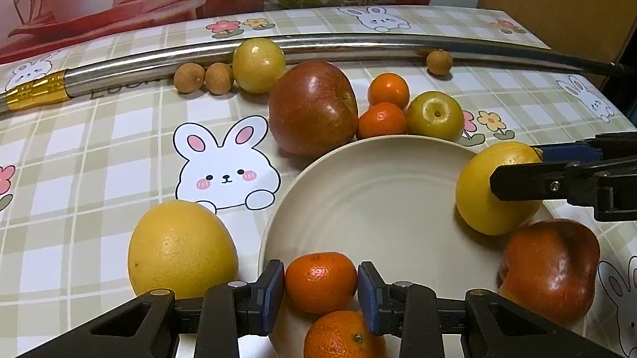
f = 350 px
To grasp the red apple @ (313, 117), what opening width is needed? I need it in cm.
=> 6.1 centimeters
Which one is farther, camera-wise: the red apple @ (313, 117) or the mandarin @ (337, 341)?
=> the red apple
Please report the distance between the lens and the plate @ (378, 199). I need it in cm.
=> 22.4 centimeters
